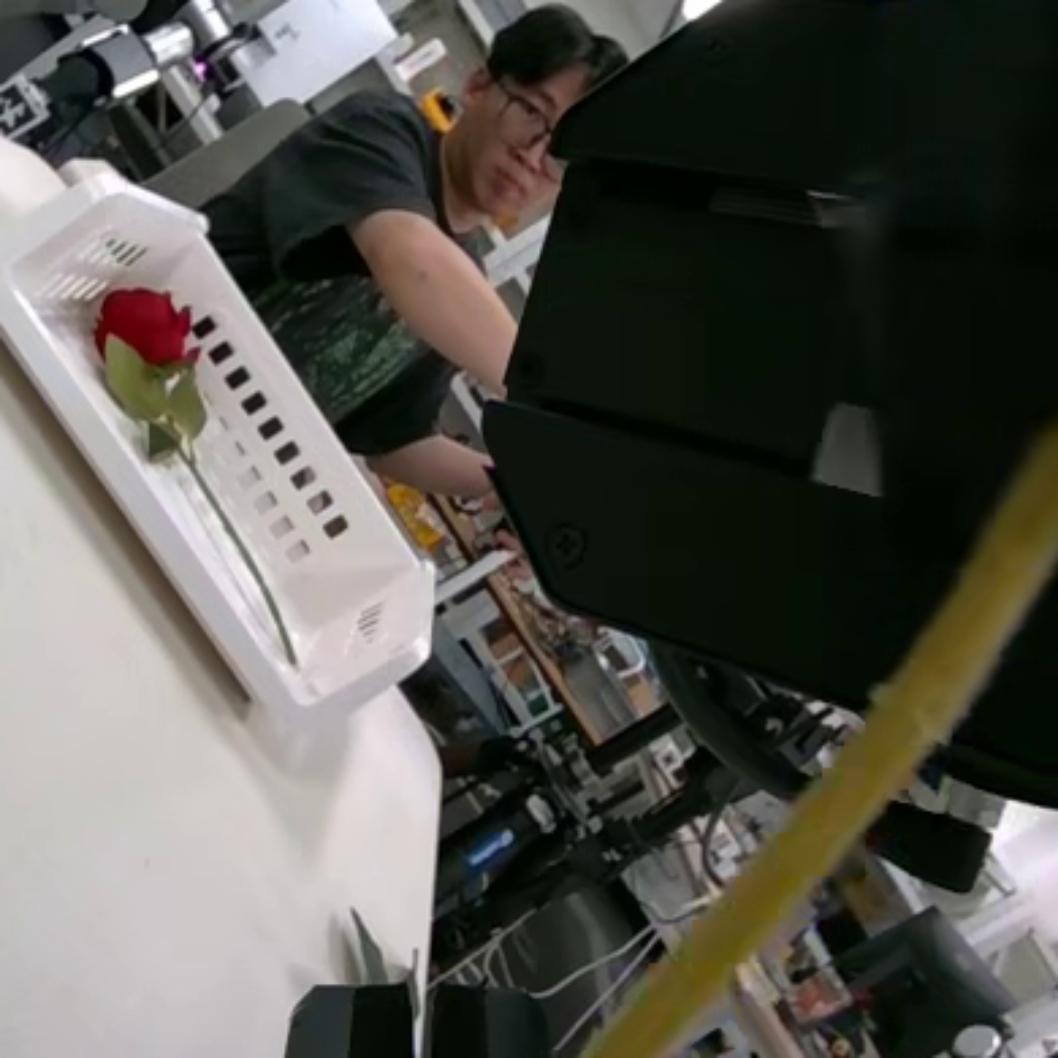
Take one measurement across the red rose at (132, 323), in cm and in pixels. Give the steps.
Real size ≈ 6.8 cm
Edges: (98, 316), (188, 335)
Apparent size = √((188 - 98)² + (335 - 316)²) = 92 px
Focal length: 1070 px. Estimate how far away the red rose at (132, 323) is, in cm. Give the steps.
Distance = focal length × real size / apparent size = 1070 × 6.8 / 92 = 79.1 cm
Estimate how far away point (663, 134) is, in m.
0.106
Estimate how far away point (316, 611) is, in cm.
88.9
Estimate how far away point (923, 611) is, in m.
0.087
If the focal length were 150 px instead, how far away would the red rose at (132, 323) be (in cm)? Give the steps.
Distance = focal length × real size / apparent size = 150 × 6.8 / 92 = 11.1 cm
